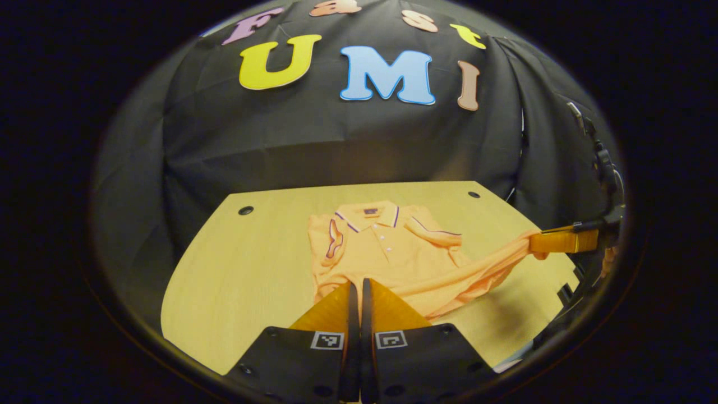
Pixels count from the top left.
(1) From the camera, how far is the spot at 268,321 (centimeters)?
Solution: 22.0 cm
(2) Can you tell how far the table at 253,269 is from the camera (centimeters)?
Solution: 32.7 cm
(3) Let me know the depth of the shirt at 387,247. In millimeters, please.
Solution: 403 mm
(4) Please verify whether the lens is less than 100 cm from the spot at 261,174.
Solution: yes
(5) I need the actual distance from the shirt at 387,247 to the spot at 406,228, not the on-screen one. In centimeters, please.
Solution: 9.4 cm
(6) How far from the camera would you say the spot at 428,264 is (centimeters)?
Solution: 35.1 cm
